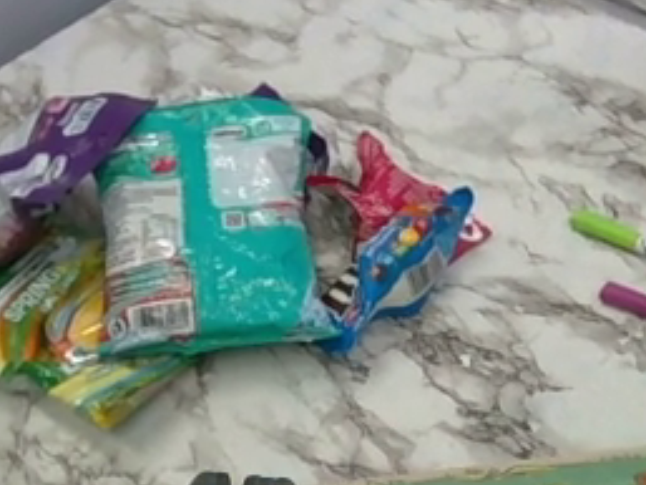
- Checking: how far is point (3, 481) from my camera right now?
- 52.0 centimeters
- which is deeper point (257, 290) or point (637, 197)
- point (637, 197)
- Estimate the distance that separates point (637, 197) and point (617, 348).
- 11.8 centimeters
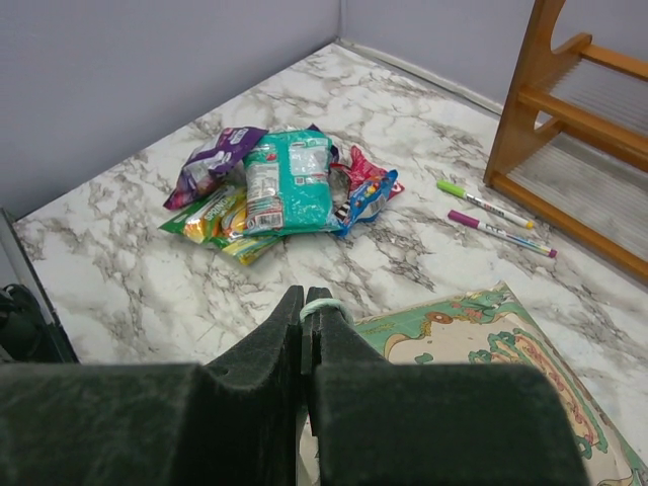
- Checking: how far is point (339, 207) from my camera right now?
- 57.6 centimeters
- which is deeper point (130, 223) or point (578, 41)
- point (130, 223)
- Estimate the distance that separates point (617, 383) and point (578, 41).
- 39.3 centimeters
